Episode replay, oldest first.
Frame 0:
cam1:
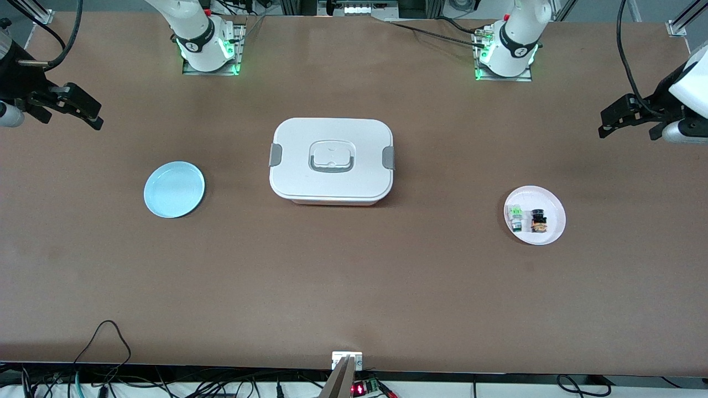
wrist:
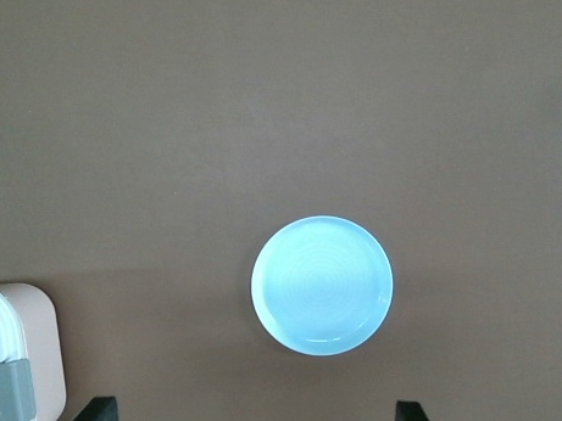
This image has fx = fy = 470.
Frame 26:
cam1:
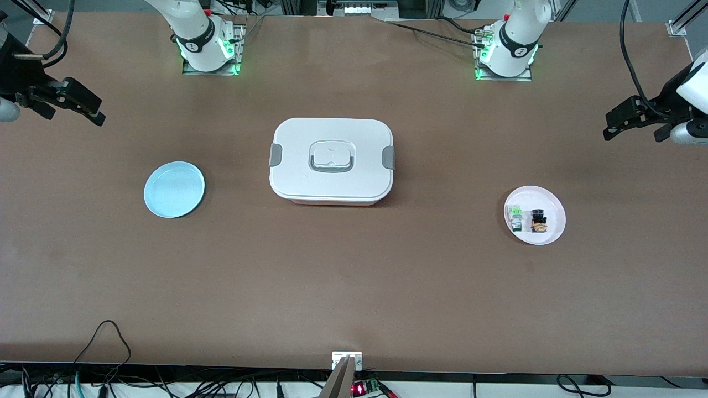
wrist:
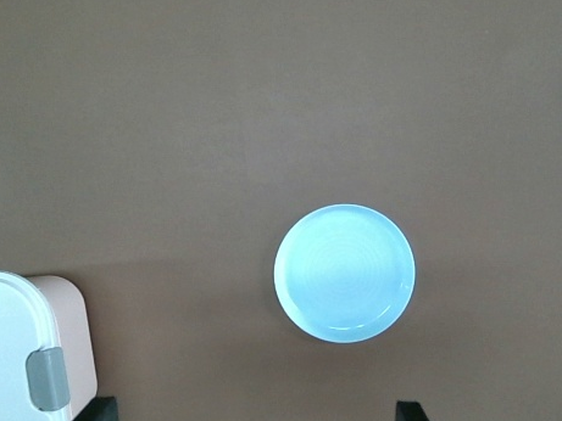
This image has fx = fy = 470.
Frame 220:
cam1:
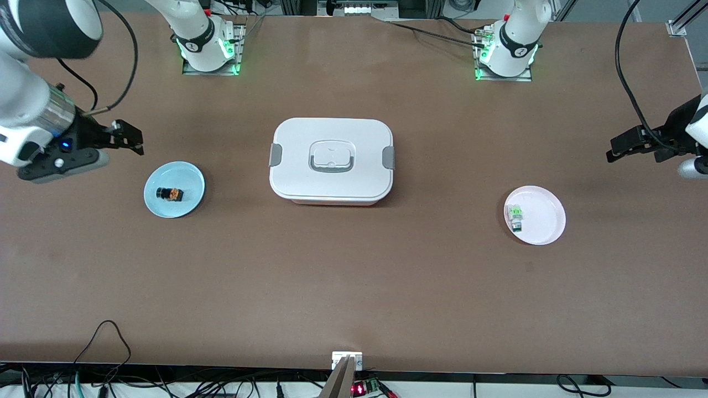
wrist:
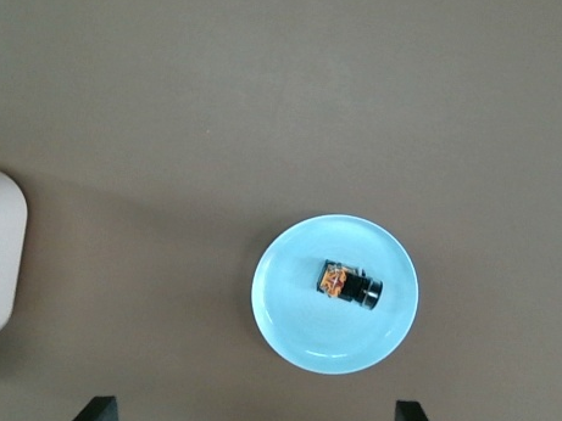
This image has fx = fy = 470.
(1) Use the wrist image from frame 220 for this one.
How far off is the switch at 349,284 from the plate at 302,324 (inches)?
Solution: About 3.1 in apart.
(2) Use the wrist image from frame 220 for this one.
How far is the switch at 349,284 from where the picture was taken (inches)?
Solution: It's roughly 19.4 in from the lens.
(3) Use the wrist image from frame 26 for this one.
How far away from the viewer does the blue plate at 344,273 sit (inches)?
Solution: Maybe 24.5 in.
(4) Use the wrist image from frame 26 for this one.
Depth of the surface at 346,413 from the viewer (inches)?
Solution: Approximately 24.9 in.
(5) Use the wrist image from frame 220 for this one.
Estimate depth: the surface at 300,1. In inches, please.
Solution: It's roughly 19.3 in from the lens.
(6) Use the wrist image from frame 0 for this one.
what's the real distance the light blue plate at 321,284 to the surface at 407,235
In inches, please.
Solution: ~5.2 in
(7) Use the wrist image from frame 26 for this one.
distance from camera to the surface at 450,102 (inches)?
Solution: That's 24.2 in.
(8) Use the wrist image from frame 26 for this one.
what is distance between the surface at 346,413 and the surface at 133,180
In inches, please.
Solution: About 16.9 in.
